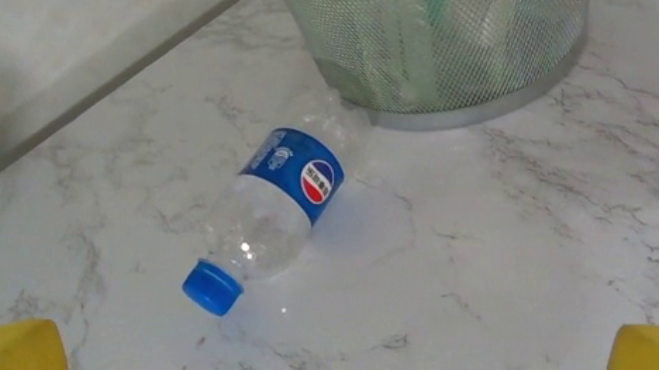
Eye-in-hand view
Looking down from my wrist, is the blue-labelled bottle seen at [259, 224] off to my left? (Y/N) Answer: Y.
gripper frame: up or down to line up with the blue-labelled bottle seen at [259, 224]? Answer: Down.
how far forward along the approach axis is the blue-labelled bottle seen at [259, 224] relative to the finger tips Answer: 199 mm.
